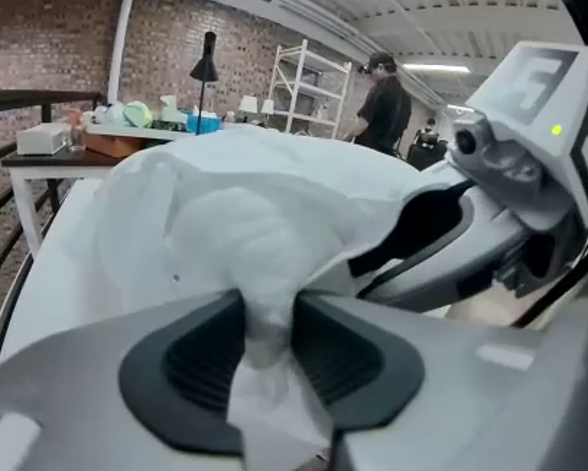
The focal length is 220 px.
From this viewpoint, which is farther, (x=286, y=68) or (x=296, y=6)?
(x=286, y=68)

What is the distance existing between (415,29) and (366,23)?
872mm

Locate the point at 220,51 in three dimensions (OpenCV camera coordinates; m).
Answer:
(-0.897, -2.340, 2.056)

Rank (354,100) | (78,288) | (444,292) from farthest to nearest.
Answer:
(354,100)
(78,288)
(444,292)

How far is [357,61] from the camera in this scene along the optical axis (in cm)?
333.6

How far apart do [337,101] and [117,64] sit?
11.118 ft

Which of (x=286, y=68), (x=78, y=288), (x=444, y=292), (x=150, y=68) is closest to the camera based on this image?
(x=444, y=292)

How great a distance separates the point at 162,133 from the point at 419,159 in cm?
359.4

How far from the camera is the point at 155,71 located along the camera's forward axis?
1768mm

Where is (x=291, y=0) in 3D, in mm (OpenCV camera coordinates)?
(90, -2948, 1809)

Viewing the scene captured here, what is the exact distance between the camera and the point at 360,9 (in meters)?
2.25

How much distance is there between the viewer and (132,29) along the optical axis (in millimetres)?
1328

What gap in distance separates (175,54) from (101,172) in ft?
7.92

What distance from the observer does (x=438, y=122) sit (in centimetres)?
506.1

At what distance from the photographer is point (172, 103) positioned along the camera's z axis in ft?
2.20

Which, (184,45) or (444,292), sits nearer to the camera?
(444,292)

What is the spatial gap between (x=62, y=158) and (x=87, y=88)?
2.26 metres

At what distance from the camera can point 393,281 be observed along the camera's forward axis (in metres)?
0.13

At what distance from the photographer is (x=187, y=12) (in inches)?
60.56

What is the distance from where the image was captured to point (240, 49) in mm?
2185

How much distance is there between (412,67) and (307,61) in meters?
2.32

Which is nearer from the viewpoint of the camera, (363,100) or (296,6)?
(296,6)

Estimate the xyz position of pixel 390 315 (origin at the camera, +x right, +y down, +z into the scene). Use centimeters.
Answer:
(3.8, 3.2, 8.5)
